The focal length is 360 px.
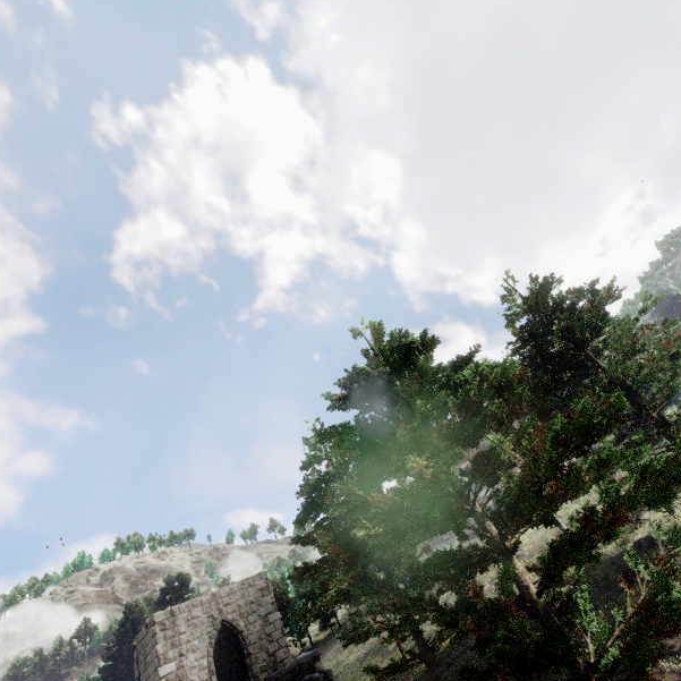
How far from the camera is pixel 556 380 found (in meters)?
12.7

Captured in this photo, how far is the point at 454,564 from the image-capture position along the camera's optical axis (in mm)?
6418

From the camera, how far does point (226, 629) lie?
22.4m

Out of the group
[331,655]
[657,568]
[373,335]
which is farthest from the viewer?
[331,655]

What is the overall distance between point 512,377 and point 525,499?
1.76 m

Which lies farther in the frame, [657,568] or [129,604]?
[129,604]

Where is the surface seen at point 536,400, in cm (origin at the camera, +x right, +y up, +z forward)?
(703, -220, 1269)

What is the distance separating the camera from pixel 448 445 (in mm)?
6475

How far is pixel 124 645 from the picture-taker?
42.9 metres

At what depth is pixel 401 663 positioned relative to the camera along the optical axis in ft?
36.8

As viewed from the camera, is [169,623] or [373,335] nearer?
[373,335]

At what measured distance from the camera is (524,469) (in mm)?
4636

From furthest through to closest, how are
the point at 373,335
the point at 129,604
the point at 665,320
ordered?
the point at 129,604, the point at 665,320, the point at 373,335

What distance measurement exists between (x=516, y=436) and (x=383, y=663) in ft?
83.3

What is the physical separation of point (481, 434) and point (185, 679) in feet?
60.7

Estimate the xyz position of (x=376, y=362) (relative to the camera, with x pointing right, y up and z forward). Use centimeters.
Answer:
(63, -39, 602)

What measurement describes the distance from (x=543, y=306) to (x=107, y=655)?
56694mm

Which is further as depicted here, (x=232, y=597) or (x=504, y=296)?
(x=232, y=597)

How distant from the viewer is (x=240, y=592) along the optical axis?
63.6ft

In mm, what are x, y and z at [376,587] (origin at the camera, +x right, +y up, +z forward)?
(604, -4013, 5726)

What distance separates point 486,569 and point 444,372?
141 inches

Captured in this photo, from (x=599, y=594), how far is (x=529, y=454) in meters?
15.5

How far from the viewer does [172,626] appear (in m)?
17.0
